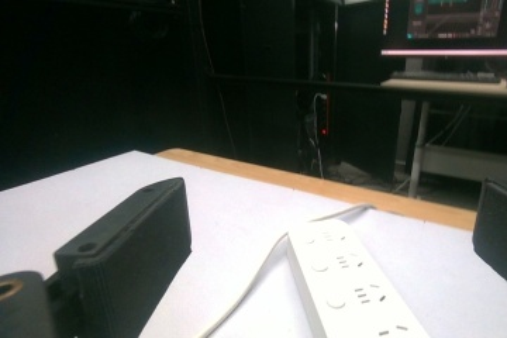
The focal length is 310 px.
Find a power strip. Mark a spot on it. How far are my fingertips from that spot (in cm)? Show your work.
Where the fingertips would meet: at (322, 186), depth ~ 11.2 cm
Power strip: at (355, 306), depth ~ 23.6 cm
Ahead = object depth - fingertip depth = 23.6 - 11.2 = 12.4 cm
Right of the fingertips ~ 3.6 cm
Down from the fingertips ~ 10.0 cm
Total distance = sqrt(ahead**2 + right**2 + down**2) = sqrt(12.4**2 + 3.6**2 + 10.0**2) = 16.3 cm
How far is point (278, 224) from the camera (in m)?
0.400
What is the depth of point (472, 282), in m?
0.307
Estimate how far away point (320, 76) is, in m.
2.183
